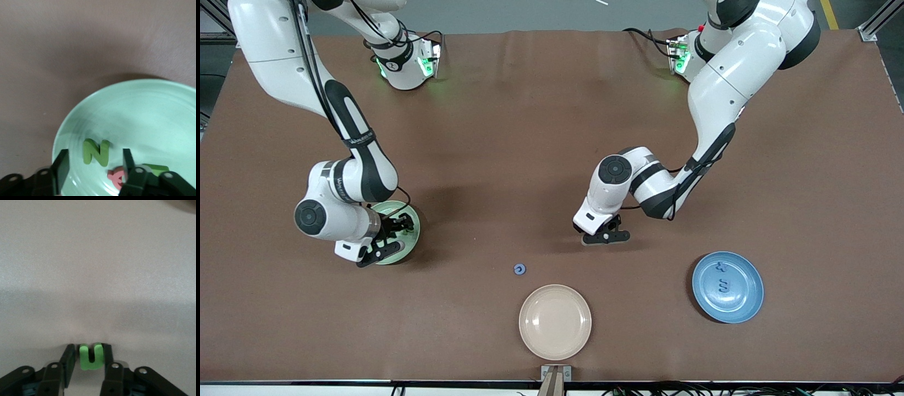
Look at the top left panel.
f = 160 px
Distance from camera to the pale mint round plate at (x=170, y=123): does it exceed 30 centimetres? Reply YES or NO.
NO

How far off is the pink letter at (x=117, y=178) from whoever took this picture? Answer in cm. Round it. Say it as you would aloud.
nineteen centimetres

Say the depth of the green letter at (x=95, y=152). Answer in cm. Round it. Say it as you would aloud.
eighteen centimetres

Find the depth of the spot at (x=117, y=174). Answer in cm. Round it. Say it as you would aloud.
nineteen centimetres

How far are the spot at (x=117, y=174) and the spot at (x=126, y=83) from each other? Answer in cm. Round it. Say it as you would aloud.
eleven centimetres

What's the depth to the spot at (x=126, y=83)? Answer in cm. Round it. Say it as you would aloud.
fourteen centimetres

